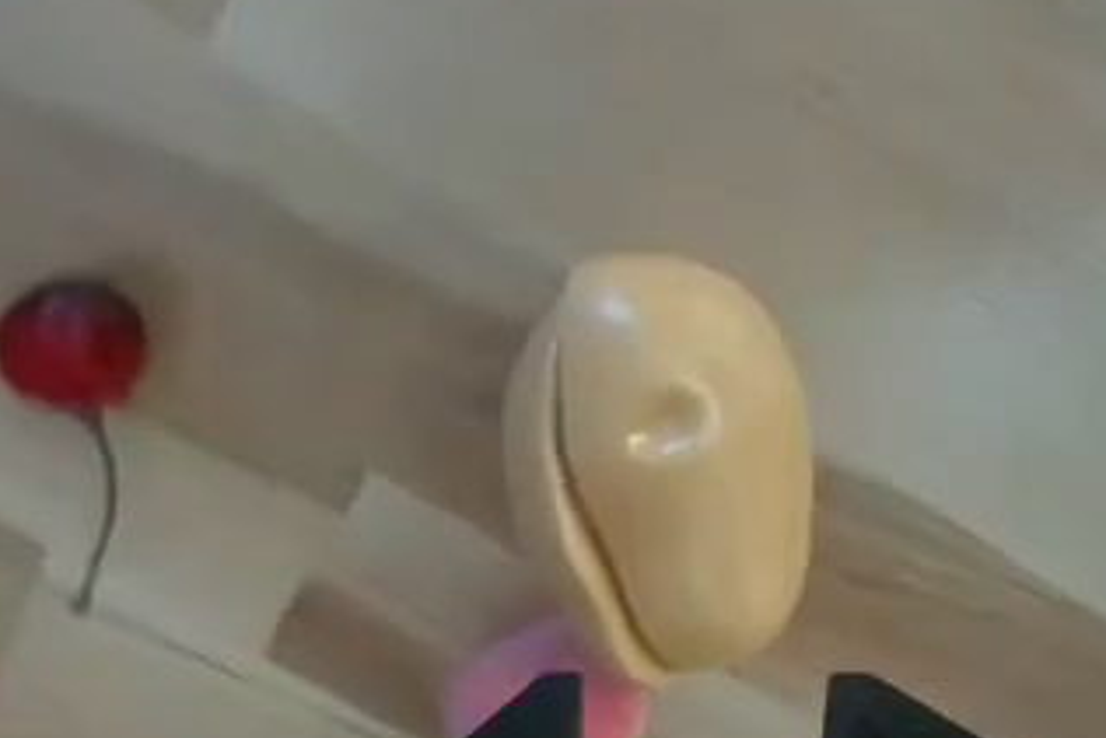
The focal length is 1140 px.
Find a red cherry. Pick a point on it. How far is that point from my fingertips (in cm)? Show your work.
Where the fingertips would meet: pixel (727, 734), depth ~ 11.0 cm
Red cherry: pixel (71, 327), depth ~ 16.1 cm
Ahead = object depth - fingertip depth = 16.1 - 11.0 = 5.1 cm
Right of the fingertips ~ -8.9 cm
Down from the fingertips ~ -4.9 cm
Total distance = sqrt(ahead**2 + right**2 + down**2) = sqrt(5.1**2 + (-8.9)**2 + (-4.9)**2) = 11.4 cm
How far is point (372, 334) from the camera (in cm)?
17.4
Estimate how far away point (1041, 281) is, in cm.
16.5
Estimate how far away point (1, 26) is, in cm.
15.6
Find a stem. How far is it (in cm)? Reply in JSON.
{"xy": [96, 417], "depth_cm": 18.2}
